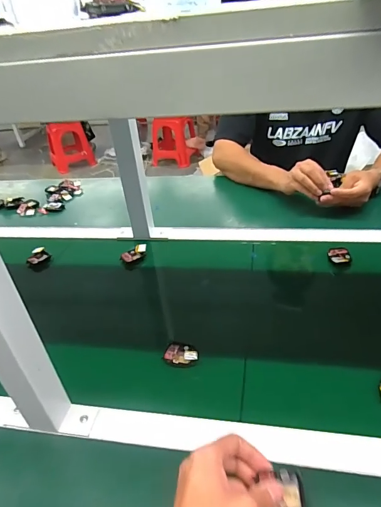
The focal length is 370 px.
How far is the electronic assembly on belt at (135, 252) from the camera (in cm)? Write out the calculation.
Edge pixels: (121, 260), (146, 244)
Real size ≈ 6.1 cm
Size in the image = sqrt((146 - 121)^2 + (260 - 244)^2) = 30 px
Depth = focal length * real size / size in the image = 370 * 6.1 / 30 = 75.2 cm
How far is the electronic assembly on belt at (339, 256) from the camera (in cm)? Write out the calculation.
Edge pixels: (327, 256), (350, 256)
Real size ≈ 4.3 cm
Size in the image = 350 - 327 = 23 px
Depth = focal length * real size / size in the image = 370 * 4.3 / 23 = 69.2 cm
